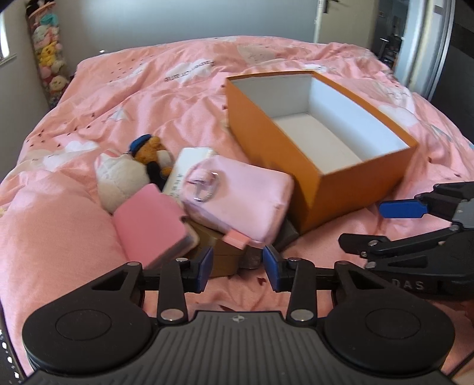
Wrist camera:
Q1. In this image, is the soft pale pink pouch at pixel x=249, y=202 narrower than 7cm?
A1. No

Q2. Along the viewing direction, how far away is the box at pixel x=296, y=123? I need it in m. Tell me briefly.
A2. The box at pixel x=296, y=123 sits 0.478m from the camera.

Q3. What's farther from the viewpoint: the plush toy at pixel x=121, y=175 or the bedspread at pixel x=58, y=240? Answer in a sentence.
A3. Comparing the plush toy at pixel x=121, y=175 with the bedspread at pixel x=58, y=240, the object at greater depth is the plush toy.

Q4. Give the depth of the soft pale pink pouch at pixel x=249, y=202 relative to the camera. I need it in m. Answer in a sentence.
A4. The soft pale pink pouch at pixel x=249, y=202 appears at a camera distance of 0.229m.

